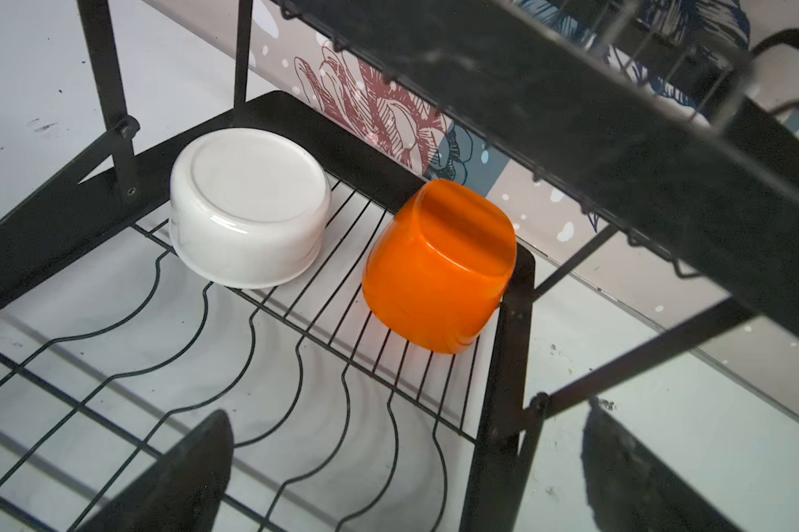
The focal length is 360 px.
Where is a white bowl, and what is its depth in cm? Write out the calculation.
Location: (248, 185)
Opposite edges: (250, 129), (250, 287)
Apparent span = 287 − 129 = 158 px
Real span ≈ 10.8 cm
Distance = focal length × real span / apparent span = 360 × 10.8 / 158 = 24.6 cm
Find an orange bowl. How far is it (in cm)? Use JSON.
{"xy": [445, 249], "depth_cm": 23.4}
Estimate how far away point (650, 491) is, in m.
0.068
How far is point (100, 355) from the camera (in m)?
0.208
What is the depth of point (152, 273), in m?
0.249
